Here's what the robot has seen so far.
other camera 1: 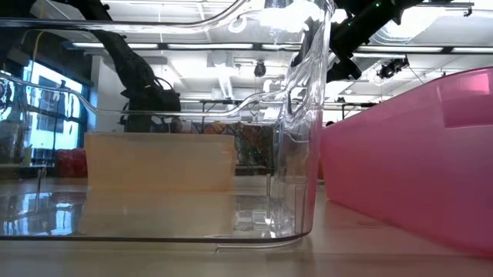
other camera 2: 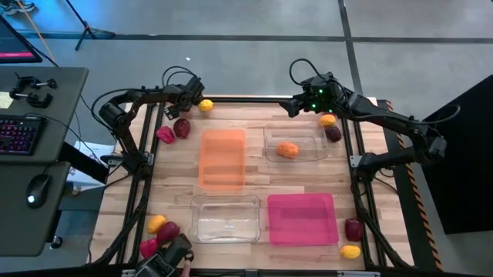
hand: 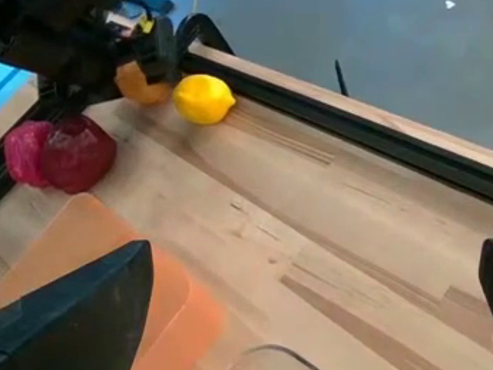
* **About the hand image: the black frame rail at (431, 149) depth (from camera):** 38.6 centimeters
